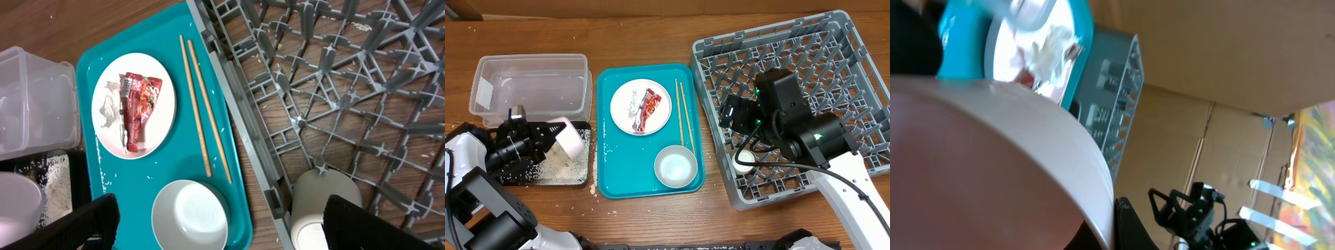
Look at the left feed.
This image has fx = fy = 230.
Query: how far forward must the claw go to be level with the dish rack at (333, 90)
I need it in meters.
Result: 0.205 m
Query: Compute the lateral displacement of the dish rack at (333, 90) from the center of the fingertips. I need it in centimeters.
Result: 14.1 cm right
